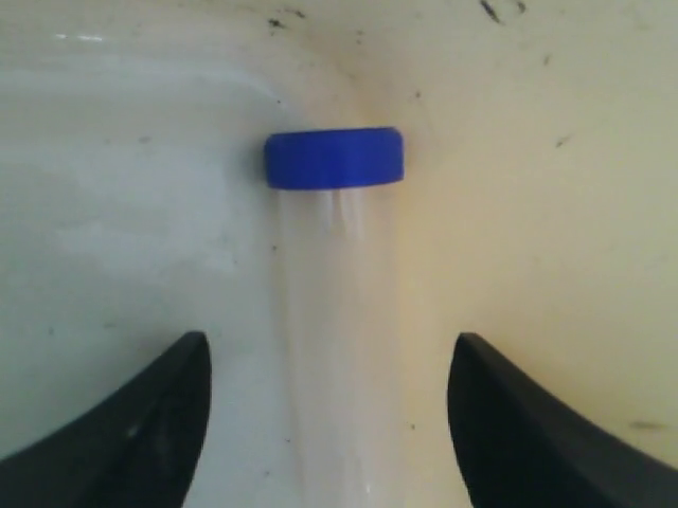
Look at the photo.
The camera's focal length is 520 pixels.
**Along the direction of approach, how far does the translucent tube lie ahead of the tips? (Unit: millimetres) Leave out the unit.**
24

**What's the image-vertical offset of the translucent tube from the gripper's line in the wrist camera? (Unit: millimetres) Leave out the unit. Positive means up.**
3

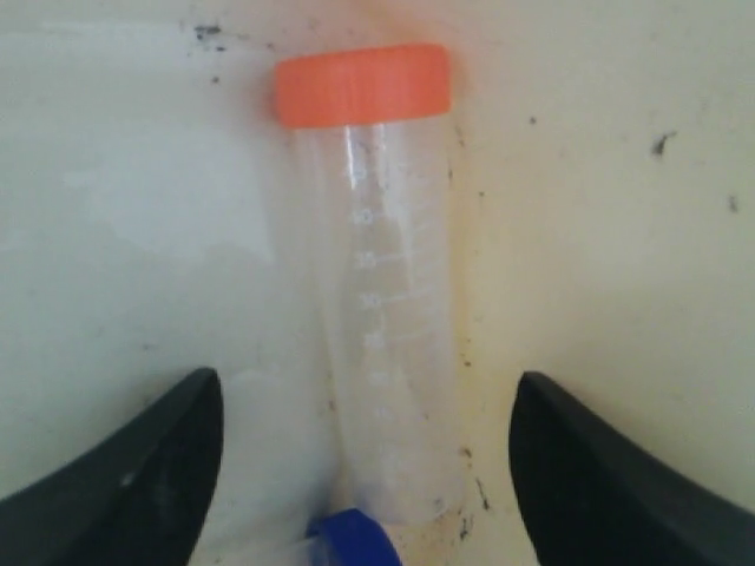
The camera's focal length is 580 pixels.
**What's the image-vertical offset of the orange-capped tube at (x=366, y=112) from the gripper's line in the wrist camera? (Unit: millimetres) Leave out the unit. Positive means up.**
60

